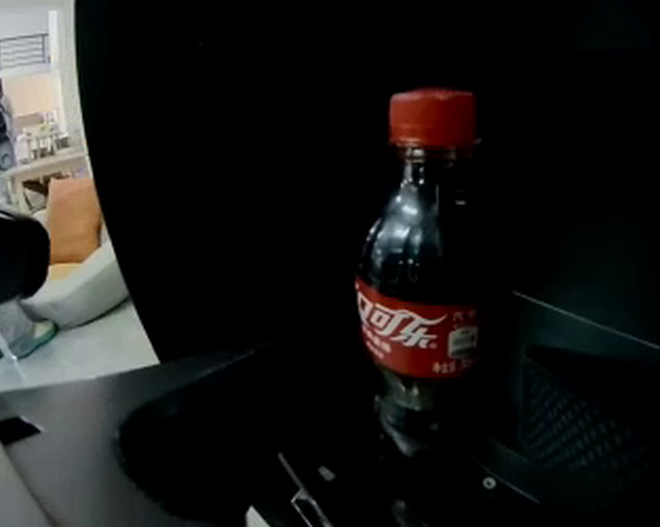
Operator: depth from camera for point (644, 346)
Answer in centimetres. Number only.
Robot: 18.3
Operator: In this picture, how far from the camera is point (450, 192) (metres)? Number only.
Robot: 0.110
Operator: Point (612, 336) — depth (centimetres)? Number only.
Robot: 20.5
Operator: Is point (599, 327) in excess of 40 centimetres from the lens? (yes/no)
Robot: No
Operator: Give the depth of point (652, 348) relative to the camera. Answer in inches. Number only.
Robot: 7.0
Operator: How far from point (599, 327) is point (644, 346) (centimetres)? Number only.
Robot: 4.1
